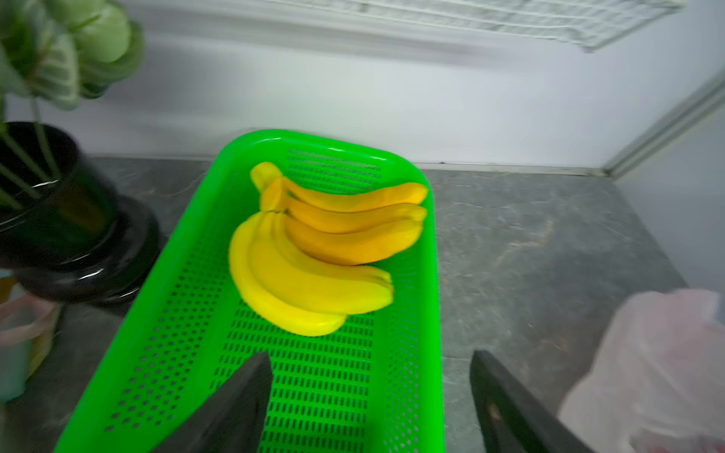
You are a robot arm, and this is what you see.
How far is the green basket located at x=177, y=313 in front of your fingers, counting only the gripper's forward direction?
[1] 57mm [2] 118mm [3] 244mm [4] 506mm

[2] 118mm

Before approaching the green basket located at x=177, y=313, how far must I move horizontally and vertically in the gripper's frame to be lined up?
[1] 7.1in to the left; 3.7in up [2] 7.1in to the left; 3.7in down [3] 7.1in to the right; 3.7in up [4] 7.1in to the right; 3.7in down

[2] 7.1in to the left; 3.7in down

